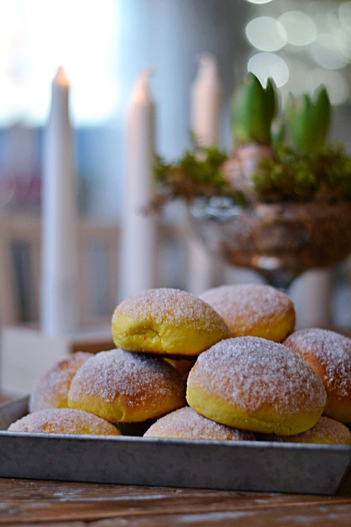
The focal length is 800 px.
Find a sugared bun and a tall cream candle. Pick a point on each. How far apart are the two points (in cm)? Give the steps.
Sugared bun: pixel (255, 387), depth ≈ 41.0 cm
Tall cream candle: pixel (58, 219), depth ≈ 64.6 cm
Difference in the image plane ≈ 16.7 cm
Depth difference = 64.6 - 41.0 = 23.6 cm
Straight-line distance = √(difference in the image plane² + depth difference²) = √(16.7² + 23.6²) = 28.9 cm
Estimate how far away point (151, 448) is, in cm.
40.5
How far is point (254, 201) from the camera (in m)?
0.639
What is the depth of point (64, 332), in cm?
65.6
